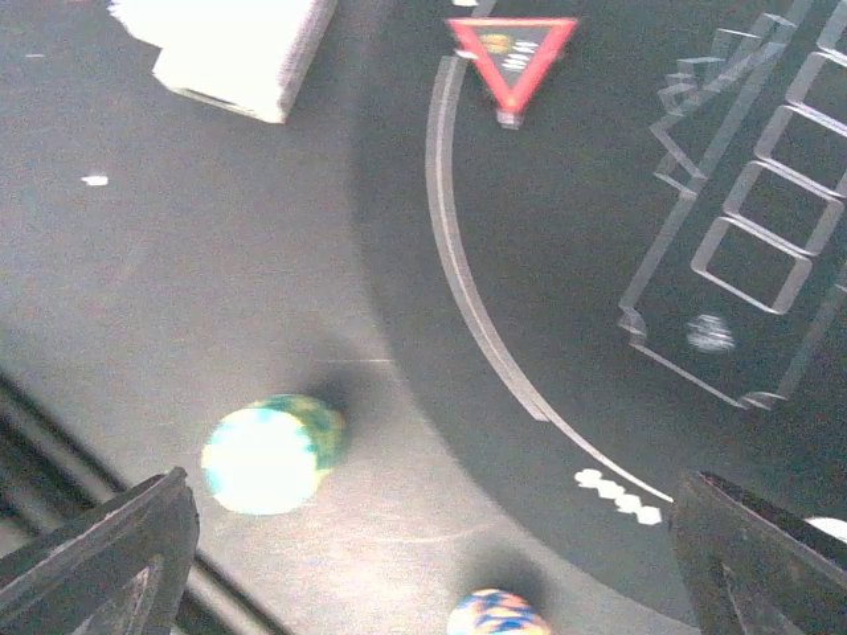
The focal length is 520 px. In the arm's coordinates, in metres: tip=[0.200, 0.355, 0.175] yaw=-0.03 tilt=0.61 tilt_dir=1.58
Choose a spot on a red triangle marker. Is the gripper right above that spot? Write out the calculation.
Red triangle marker: pixel (512, 52)
Where the gripper would land: (439, 436)
Error right in the image ≈ 0.040 m
Error up in the image ≈ 0.199 m
Image right, in the arm's axes = (cos(yaw), sin(yaw)) = (cos(-0.03), sin(-0.03)) = (1.000, -0.030)
Image up, in the arm's axes = (-sin(yaw), cos(yaw)) = (0.030, 1.000)
Move = error right · image right + error up · image up = 0.040 · (1.000, -0.030) + 0.199 · (0.030, 1.000) = (0.046, 0.198) m
Target = tip + move = (0.200, 0.355) + (0.046, 0.198) = (0.246, 0.553) m
Length of the move = √(0.046² + 0.198²) = 0.203 m
Lined up (within 0.02 m)? 0.203 ≥ 0.02, so no
